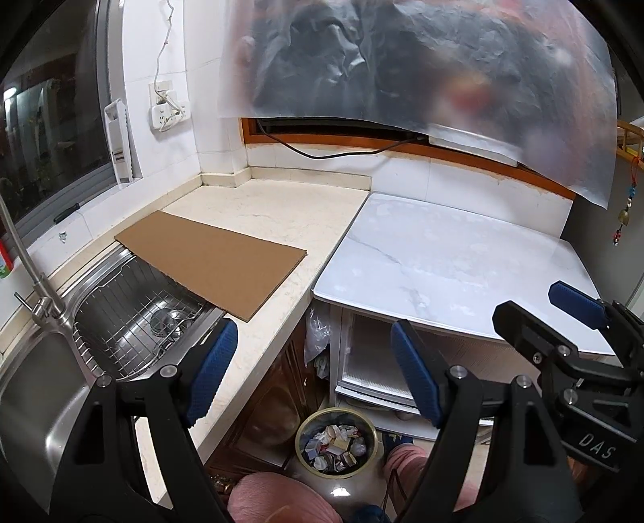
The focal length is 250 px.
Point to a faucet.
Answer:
(36,278)

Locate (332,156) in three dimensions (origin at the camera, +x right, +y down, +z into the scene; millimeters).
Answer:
(41, -262, 632)

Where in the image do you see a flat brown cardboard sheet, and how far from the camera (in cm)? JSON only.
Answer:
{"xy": [213, 264], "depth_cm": 41.2}

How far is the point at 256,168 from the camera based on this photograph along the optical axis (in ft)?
2.487

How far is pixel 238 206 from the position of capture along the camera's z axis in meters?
0.608

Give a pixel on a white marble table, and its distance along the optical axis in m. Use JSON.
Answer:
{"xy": [451, 266], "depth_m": 0.395}

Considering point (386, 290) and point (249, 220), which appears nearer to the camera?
point (386, 290)

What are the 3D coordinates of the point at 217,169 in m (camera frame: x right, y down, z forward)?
(-0.323, -0.277, 0.733)

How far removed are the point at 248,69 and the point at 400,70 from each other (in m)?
0.372

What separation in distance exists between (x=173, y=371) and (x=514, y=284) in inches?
19.38

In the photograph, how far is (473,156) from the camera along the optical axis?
18.56 inches

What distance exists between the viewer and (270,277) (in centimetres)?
37.9

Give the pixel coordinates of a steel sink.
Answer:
(48, 386)

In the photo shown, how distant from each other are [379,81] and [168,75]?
609 millimetres

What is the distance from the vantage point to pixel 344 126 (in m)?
0.595

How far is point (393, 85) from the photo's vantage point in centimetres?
43.4

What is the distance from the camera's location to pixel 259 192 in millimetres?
678

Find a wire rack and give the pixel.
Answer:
(137,322)

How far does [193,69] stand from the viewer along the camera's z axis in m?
0.543

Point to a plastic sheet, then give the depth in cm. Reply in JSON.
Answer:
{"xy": [423, 77], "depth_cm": 39.6}

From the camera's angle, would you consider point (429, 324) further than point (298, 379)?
No

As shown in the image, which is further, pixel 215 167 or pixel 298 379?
pixel 215 167

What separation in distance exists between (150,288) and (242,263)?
0.241 meters
